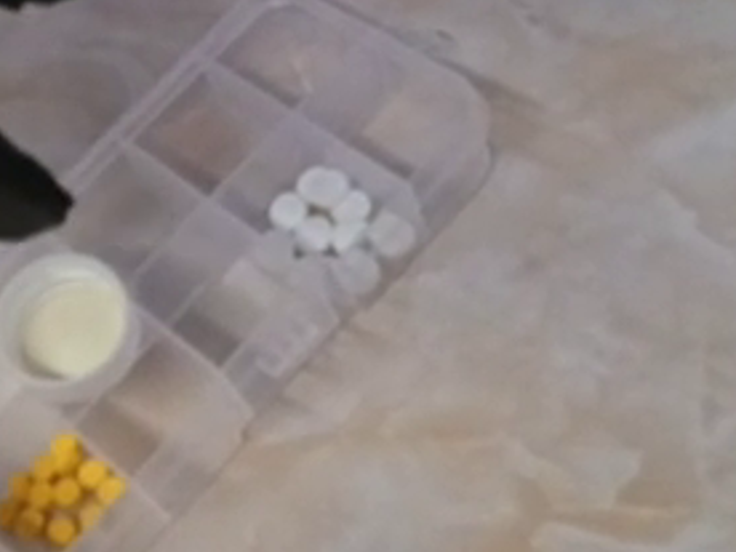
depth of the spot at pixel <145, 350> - 273 millimetres
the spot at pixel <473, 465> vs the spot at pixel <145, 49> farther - The spot at pixel <145, 49>
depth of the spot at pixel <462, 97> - 288 millimetres
